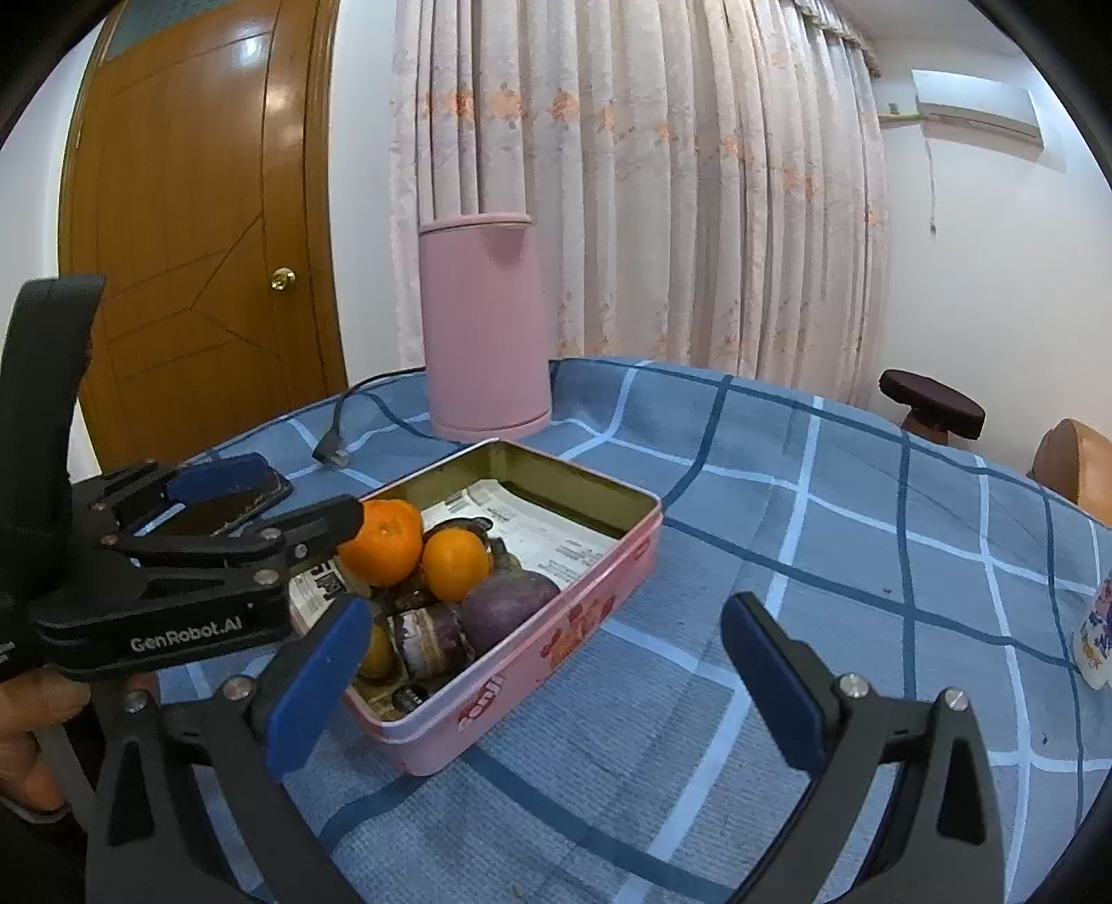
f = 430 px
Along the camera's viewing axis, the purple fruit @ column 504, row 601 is 0.181 m out.
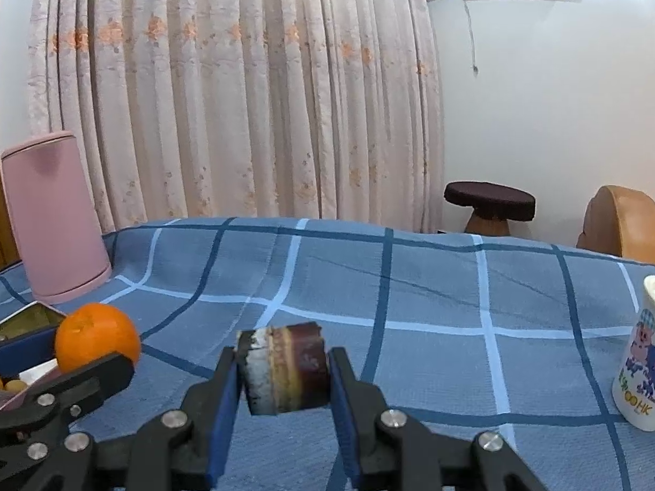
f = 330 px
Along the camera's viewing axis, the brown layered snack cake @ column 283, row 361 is 0.109 m out.
